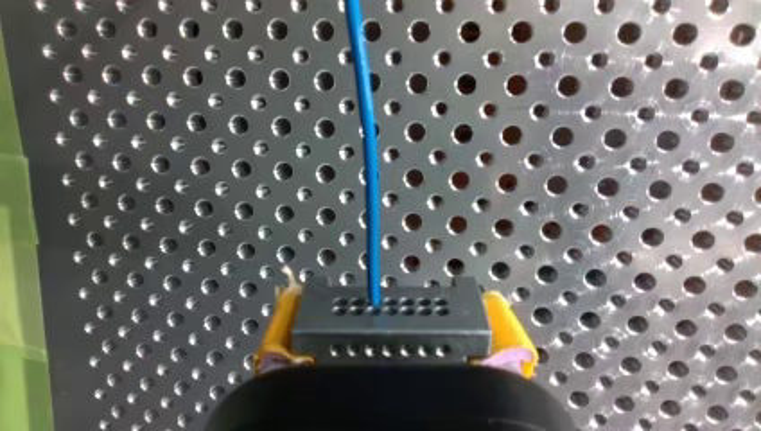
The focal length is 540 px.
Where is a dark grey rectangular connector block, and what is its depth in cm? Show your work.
Location: (426, 327)
Endpoints: (297, 320), (487, 320)
Apparent span = 487 - 297 = 190 px
Physical span ≈ 3.9 cm
Distance = focal length × physical span / apparent span = 540 × 3.9 / 190 = 11.1 cm
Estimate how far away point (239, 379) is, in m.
0.287
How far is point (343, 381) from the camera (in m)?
0.082
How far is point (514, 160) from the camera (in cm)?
22.9
